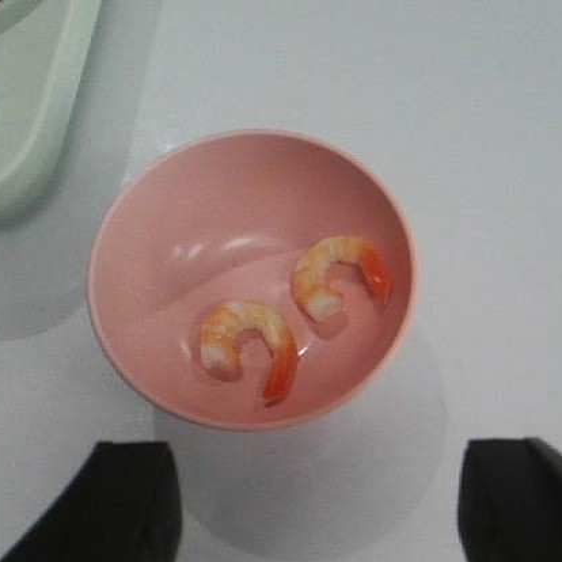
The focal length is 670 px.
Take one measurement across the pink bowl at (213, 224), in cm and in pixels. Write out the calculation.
Actual size ≈ 13.4 cm
Opposite edges: (88, 280), (416, 280)
Size in pixels = 416 - 88 = 328 px
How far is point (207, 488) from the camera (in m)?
0.301
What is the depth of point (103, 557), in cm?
8.3
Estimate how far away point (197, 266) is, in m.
0.323
